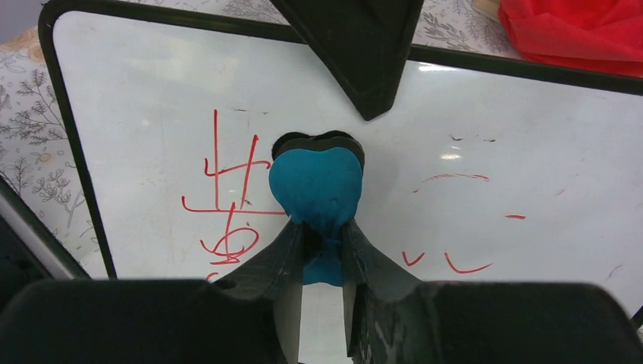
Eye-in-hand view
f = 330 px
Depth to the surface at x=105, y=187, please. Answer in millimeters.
168 mm.

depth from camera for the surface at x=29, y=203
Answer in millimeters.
286 mm.

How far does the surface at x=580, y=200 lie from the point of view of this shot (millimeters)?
153 mm.

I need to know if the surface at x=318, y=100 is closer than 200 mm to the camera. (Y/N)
Y.

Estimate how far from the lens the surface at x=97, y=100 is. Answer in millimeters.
146 mm.

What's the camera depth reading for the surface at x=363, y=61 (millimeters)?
118 mm.

